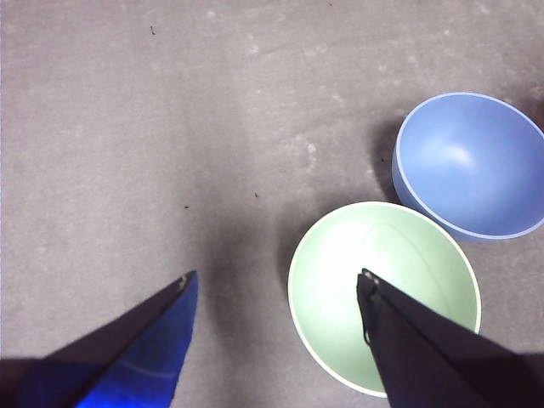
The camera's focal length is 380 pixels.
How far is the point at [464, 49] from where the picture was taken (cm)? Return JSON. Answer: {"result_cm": 50.5}
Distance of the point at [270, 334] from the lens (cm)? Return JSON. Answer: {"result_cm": 36.1}
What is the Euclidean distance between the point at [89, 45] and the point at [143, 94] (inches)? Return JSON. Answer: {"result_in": 4.3}
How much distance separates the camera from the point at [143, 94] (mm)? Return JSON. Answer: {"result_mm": 465}
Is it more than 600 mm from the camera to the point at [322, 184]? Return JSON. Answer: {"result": false}
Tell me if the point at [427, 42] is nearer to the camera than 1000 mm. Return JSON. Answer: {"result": true}
